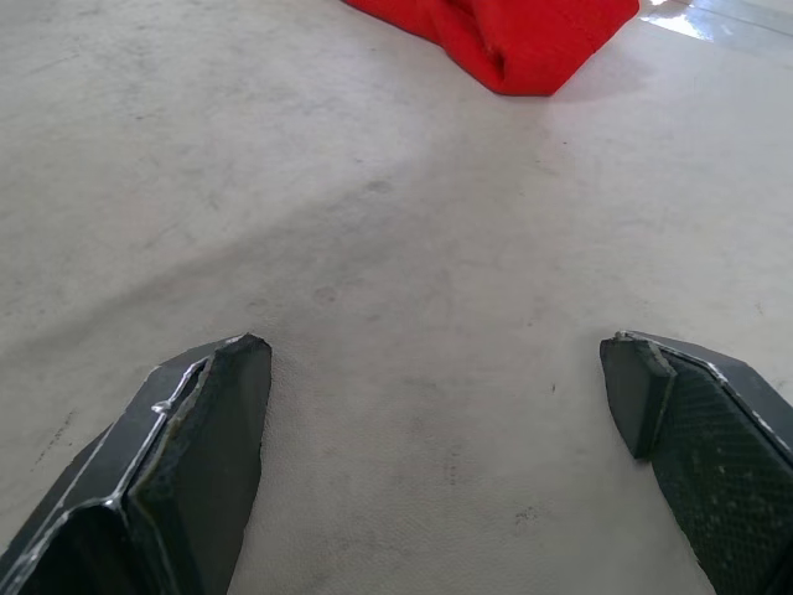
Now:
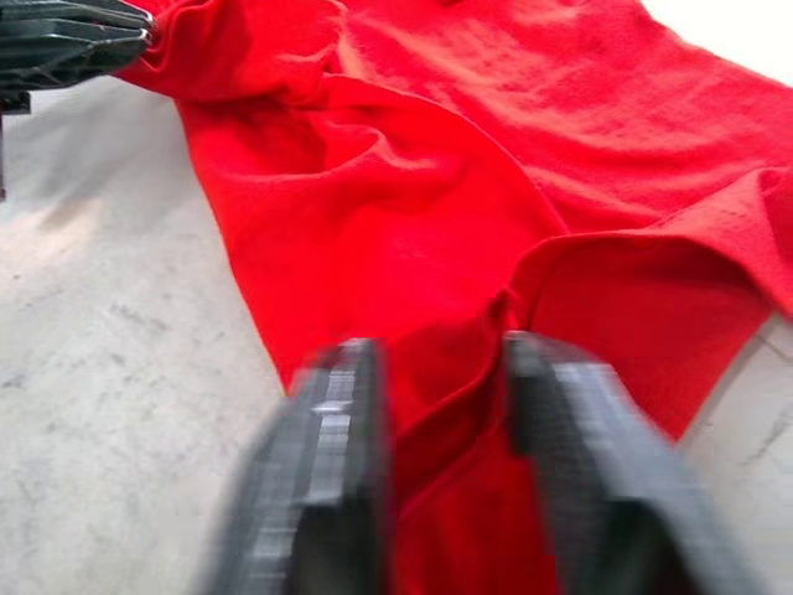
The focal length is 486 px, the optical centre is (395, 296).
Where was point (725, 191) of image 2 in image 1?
out of view
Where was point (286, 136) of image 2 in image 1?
out of view
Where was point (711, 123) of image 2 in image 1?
out of view
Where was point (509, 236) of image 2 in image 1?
out of view
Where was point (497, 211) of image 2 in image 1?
out of view
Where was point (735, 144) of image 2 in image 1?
out of view
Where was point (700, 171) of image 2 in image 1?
out of view
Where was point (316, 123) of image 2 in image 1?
out of view
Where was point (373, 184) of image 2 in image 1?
out of view
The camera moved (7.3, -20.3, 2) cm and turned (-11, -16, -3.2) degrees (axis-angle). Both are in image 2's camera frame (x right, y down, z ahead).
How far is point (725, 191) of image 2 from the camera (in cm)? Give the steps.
Match in image 1: out of view, so can't triangulate
Depth ≈ 12.9 cm
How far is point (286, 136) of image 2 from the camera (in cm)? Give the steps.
Match in image 1: out of view, so can't triangulate
Depth ≈ 18.7 cm
